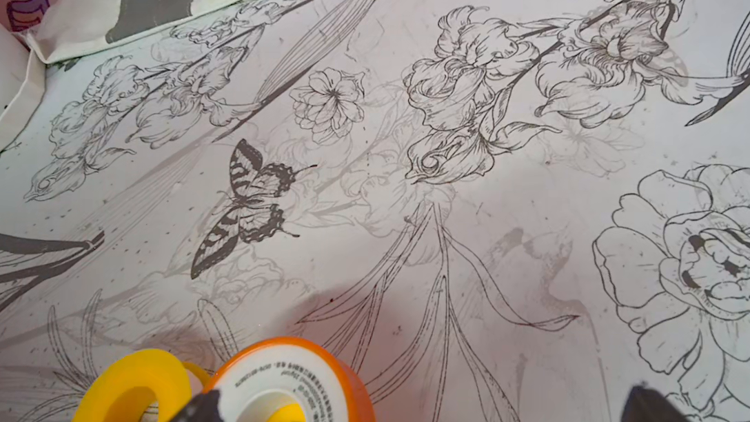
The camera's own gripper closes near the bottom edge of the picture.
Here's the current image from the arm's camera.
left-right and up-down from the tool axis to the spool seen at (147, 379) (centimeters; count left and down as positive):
(13.1, 9.8)
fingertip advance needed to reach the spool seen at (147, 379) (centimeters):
8.8
